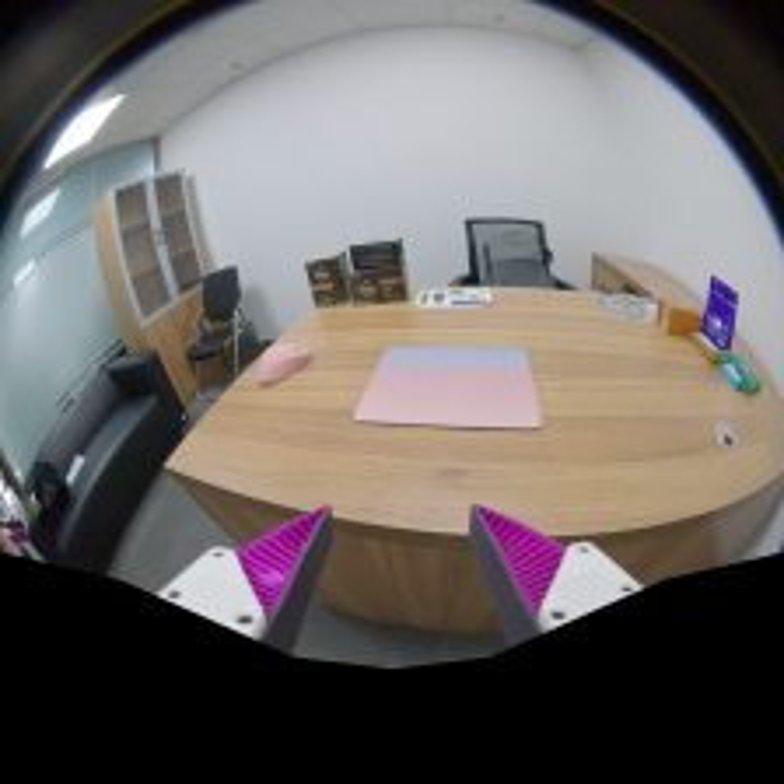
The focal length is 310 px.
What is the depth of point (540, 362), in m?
0.488
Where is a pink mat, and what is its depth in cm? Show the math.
Pixel: (453, 390)
Edge pixels: (369, 388), (533, 388)
Size in pixels = 533 − 369 = 164 px
Actual size ≈ 25.8 cm
Depth = focal length × actual size ÷ size in pixels = 310 × 25.8 ÷ 164 = 48.8 cm
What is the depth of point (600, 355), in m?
0.480
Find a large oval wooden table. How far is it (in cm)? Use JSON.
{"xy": [491, 456], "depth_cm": 34.3}
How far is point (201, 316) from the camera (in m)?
2.069
